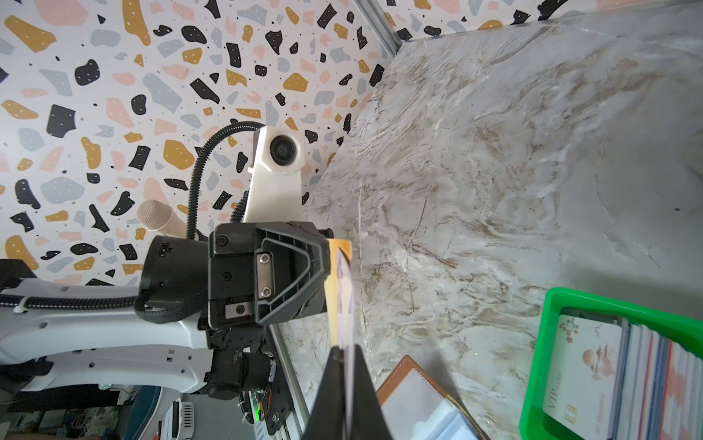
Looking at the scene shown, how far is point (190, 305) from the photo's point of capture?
0.219 m

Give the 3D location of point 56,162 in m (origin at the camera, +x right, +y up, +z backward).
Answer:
(-0.564, 0.101, -0.479)

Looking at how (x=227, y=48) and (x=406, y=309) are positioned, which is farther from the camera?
(x=227, y=48)

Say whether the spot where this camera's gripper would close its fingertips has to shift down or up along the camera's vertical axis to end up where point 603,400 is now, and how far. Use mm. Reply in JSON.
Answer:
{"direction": "down", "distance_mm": 80}

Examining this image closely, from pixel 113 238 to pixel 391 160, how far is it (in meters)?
0.652

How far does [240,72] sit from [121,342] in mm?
530

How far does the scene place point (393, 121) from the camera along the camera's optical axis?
0.551 metres

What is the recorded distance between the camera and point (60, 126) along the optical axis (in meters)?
0.464

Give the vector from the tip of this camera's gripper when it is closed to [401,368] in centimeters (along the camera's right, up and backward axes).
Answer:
(6.8, -12.0, -20.4)

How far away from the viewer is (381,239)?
0.450 meters

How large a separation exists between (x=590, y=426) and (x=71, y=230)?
85.5 cm

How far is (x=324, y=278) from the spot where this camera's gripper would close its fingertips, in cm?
4.4

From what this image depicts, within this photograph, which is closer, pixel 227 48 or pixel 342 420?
pixel 342 420

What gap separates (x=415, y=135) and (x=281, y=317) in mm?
430

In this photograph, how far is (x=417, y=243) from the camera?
1.302ft

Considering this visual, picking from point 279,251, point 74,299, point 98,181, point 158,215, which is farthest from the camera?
point 98,181

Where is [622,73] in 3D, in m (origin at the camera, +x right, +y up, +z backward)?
(0.328, 0.160, -0.292)

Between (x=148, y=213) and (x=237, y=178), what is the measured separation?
26.3 cm

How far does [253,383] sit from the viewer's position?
475mm

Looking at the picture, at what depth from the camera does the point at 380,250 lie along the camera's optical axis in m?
0.442

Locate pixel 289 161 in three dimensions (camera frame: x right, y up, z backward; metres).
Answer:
(-0.046, 0.043, -0.202)

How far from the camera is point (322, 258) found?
0.418 feet

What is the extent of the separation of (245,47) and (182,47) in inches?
4.89

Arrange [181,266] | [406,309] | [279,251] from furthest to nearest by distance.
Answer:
[406,309] → [181,266] → [279,251]

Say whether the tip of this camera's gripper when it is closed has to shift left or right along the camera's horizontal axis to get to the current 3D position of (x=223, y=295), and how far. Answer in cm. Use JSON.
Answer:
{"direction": "left", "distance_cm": 8.6}

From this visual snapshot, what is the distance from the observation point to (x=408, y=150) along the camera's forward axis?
1.598 feet

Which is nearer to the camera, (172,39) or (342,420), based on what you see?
(342,420)
